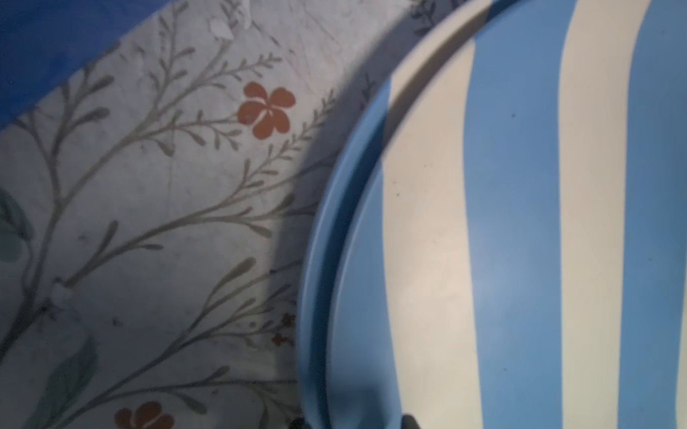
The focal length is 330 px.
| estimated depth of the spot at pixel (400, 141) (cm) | 9 |
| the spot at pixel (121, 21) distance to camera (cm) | 8 |
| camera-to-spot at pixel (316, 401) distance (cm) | 9 |
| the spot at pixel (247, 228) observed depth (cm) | 9 |
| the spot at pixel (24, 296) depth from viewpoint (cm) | 8 |
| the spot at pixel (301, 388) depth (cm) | 9 |
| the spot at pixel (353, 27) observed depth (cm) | 10 |
